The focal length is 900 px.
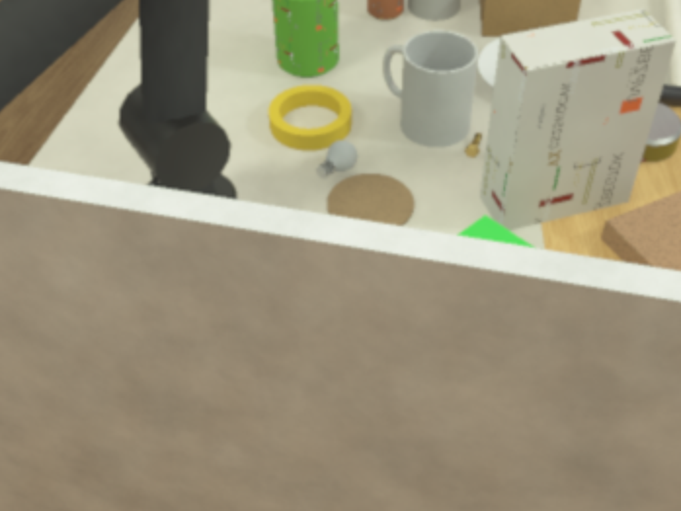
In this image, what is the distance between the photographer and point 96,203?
1.597ft

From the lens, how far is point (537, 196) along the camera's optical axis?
0.964 meters

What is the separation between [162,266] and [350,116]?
62.8 centimetres

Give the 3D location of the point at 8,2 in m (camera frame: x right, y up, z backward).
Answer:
(-0.272, 0.207, -0.744)

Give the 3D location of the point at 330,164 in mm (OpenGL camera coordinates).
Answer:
(-11, 105, -1037)

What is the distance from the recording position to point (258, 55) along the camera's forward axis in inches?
48.72

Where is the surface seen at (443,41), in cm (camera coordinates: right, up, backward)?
(12.4, 25.7, -108.4)

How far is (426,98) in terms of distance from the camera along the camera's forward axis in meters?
1.046

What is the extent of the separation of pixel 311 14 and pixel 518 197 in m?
0.370

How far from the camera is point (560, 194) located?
97.4cm

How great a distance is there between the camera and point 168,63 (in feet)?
2.748

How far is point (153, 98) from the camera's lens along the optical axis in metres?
0.867

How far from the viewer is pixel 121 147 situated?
1105 millimetres

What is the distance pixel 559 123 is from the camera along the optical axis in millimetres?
898
